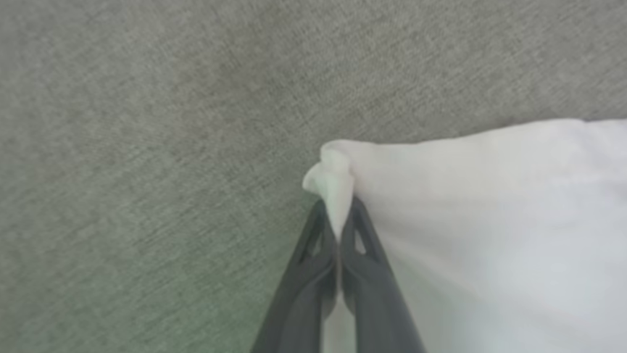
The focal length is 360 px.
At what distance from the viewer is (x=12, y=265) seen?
11.0 cm

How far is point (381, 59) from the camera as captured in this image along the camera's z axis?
0.339 ft

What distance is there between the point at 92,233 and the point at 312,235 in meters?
0.065

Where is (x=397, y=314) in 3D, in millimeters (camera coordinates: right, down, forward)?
(15, 25, 63)

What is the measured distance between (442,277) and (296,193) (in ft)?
0.157

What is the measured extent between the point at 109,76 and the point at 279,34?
0.169 ft

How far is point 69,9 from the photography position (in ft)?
0.380

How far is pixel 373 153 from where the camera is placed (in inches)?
3.99

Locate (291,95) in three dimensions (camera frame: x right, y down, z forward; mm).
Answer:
(-6, -24, 105)

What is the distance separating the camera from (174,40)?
0.110 meters

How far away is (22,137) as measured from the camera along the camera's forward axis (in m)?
0.113

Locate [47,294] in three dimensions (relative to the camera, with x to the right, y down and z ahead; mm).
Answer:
(-75, 34, 108)

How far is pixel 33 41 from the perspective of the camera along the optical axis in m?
0.116

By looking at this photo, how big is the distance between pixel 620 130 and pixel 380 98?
0.241 ft

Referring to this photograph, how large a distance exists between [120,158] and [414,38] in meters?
0.092

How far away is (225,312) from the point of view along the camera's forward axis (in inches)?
4.04

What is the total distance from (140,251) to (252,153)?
0.137 feet

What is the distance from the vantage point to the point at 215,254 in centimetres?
10.4
